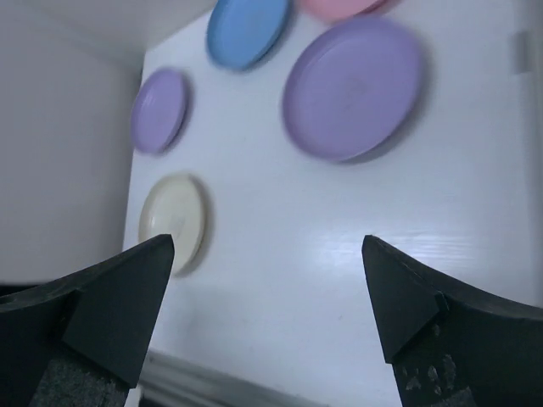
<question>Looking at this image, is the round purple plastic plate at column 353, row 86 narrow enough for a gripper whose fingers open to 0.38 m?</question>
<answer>Yes</answer>
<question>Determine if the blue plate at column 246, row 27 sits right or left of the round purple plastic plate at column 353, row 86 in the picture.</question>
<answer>Left</answer>
